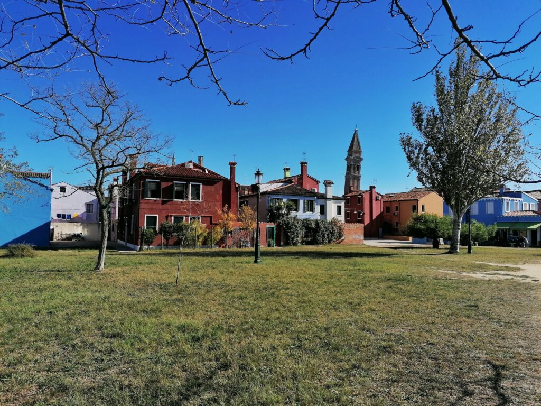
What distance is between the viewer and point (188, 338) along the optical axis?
5.25 meters

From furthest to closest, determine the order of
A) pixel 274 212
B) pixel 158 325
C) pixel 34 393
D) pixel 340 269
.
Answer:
pixel 274 212 → pixel 340 269 → pixel 158 325 → pixel 34 393

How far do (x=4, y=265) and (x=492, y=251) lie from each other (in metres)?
33.4

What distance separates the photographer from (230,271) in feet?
44.6

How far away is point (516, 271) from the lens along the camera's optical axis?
1484 centimetres

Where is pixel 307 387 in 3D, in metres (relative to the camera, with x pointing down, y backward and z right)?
(1.92, -3.63, 0.39)

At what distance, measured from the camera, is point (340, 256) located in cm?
2234

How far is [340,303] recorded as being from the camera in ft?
25.6

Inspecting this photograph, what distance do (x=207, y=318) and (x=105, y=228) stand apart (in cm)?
940

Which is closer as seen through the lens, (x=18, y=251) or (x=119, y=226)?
(x=18, y=251)

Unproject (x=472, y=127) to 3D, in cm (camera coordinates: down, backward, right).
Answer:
(-461, -2119, 1227)

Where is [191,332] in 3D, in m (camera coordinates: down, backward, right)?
(2.06, -5.53, -1.25)

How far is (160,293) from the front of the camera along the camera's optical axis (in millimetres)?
9078

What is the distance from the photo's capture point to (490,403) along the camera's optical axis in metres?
3.36

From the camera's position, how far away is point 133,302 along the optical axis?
26.1 ft

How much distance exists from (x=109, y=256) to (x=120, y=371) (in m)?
18.8

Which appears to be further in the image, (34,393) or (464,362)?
(464,362)

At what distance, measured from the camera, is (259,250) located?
1711cm

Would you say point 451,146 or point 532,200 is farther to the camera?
point 532,200

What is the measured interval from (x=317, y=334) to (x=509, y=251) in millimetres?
31235

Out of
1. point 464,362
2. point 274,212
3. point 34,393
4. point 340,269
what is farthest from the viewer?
point 274,212

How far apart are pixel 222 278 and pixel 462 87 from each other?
1988 centimetres

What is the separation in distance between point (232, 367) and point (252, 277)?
26.2 ft
